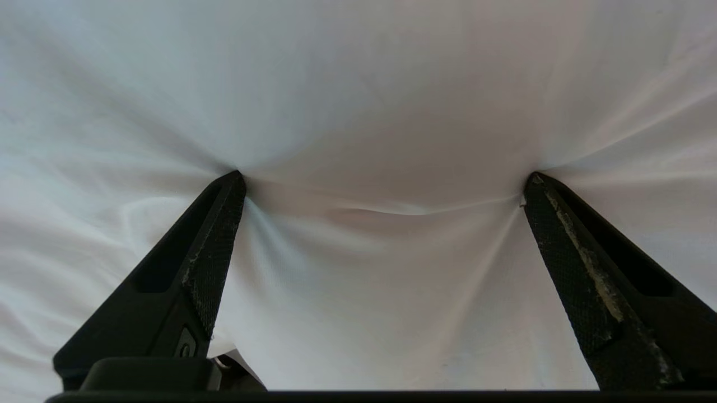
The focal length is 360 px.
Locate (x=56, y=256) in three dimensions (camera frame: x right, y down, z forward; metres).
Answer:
(-0.192, 0.033, 0.228)

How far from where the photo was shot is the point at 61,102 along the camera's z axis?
187 millimetres

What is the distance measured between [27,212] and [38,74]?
84 mm

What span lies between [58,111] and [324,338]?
0.619ft

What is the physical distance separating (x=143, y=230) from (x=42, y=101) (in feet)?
0.28

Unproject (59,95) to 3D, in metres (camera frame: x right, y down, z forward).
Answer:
(-0.156, -0.056, 0.186)

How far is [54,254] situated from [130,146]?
97 millimetres

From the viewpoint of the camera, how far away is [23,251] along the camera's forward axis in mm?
222

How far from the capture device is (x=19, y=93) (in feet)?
0.60

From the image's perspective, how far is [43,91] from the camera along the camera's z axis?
0.18 m

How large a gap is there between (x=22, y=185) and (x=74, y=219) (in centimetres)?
3.1

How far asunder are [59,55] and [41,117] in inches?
1.42

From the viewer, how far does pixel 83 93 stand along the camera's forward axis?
18.7cm

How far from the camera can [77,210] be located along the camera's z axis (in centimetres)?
21.7

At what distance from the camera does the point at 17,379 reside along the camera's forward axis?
0.27 meters

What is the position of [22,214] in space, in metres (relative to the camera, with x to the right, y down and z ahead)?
(-0.198, 0.006, 0.211)

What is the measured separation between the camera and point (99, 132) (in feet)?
0.65

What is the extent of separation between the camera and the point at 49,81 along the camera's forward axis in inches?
7.15
